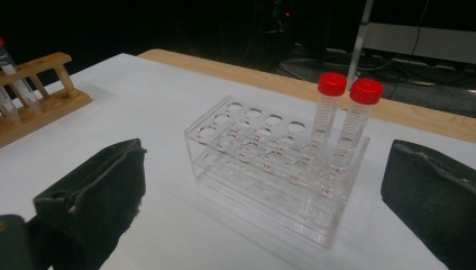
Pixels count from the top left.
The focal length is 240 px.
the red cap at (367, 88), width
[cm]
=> 2.0 cm
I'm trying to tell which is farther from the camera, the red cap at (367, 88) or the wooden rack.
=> The wooden rack
